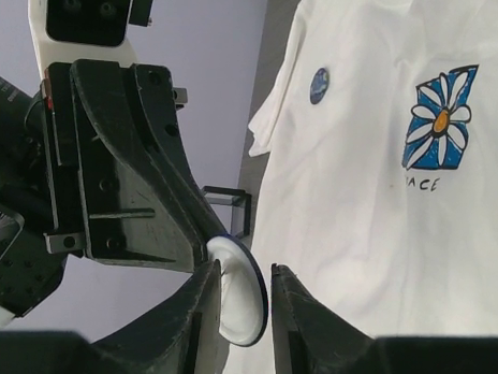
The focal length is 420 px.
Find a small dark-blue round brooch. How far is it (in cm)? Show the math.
Location: (320, 85)
Edge pixels: (315, 103), (324, 68)
Span in pixels = √((324 − 315)² + (103 − 68)²) = 36 px
True span ≈ 4.2 cm
Depth = focal length × true span ÷ span in pixels = 420 × 4.2 ÷ 36 = 49.0 cm
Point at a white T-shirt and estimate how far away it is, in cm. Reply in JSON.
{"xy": [390, 246], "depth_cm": 34.4}
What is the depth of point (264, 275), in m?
0.576
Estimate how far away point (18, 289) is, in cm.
30.6
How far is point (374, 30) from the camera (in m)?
0.414
